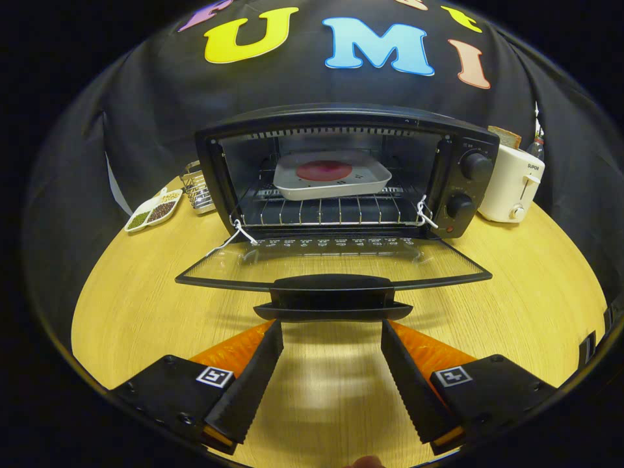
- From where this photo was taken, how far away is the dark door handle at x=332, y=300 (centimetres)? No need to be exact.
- Approx. 14 cm.
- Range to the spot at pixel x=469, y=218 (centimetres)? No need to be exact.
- Approx. 22 cm.
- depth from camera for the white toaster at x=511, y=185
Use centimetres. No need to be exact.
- Approx. 23 cm.
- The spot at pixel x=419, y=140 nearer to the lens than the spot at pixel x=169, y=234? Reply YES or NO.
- YES.
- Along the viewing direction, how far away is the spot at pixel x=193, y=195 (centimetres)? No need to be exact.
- Approx. 37 cm.
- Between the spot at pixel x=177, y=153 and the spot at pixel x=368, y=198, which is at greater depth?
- The spot at pixel x=177, y=153.
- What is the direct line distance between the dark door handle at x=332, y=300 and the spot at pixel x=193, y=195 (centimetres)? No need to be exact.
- Approx. 36 cm.
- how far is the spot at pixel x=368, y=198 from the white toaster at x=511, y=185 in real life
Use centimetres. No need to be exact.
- Approx. 26 cm.
